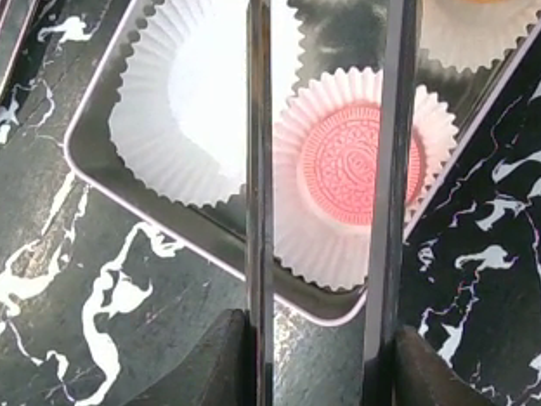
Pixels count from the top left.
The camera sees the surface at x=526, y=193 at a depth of 10.3 in.
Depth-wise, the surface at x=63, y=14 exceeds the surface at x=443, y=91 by 1.5 in.
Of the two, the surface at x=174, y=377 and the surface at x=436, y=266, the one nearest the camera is the surface at x=174, y=377.
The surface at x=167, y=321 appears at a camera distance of 11.4 in.
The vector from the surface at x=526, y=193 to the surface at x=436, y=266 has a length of 1.8 in.
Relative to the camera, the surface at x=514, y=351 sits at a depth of 10.5 in.
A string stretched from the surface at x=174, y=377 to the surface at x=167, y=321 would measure 7.4 in.
